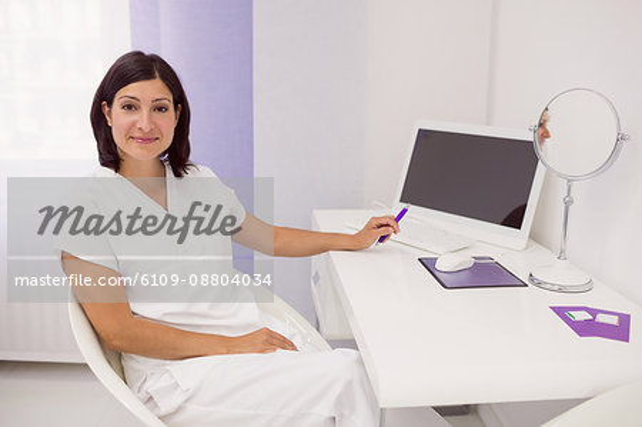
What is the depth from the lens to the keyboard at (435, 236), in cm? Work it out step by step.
Opposite edges: (399, 222), (471, 246)
Actual span parallel to the image plane: about 21.4 cm
Span in pixels = sqrt((471 - 399)^2 + (246 - 222)^2) = 76 px
Focal length: about 600 px
Distance from the camera = focal length * actual span / span in pixels = 600 * 21.4 / 76 = 168.9 cm
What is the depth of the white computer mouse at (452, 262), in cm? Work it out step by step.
Opposite edges: (435, 263), (474, 262)
Actual span parallel to the image plane: about 9.6 cm
Span in pixels = sqrt((474 - 435)^2 + (263 - 262)^2) = 39 px
Distance from the camera = focal length * actual span / span in pixels = 600 * 9.6 / 39 = 147.7 cm
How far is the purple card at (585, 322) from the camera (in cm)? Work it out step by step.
Opposite edges: (550, 309), (631, 319)
Actual span parallel to the image plane: about 15.7 cm
Span in pixels = sqrt((631 - 550)^2 + (319 - 309)^2) = 82 px
Distance from the camera = focal length * actual span / span in pixels = 600 * 15.7 / 82 = 114.9 cm
